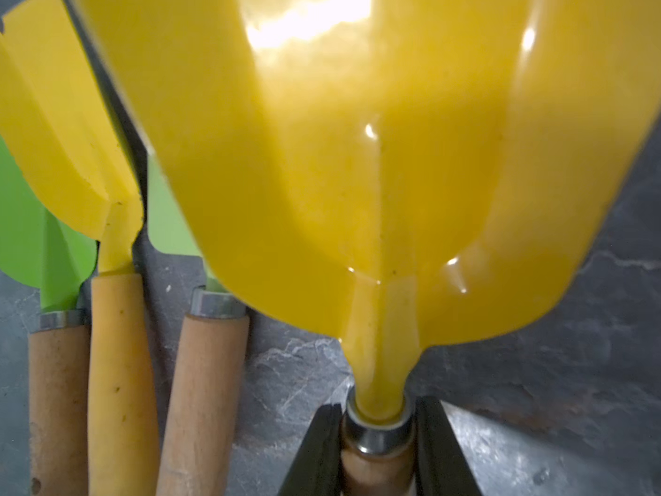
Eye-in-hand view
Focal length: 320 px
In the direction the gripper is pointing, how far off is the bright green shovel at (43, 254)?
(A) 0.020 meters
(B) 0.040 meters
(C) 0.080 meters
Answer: C
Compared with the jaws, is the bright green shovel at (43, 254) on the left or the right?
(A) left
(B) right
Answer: A
